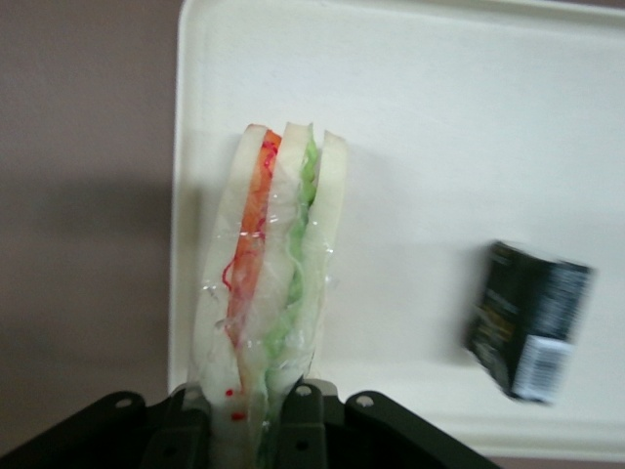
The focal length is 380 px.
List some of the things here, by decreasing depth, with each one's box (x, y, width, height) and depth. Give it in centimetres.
- white tray: [169, 0, 456, 460], 21.7 cm
- small black box: [466, 241, 126, 163], 18.5 cm

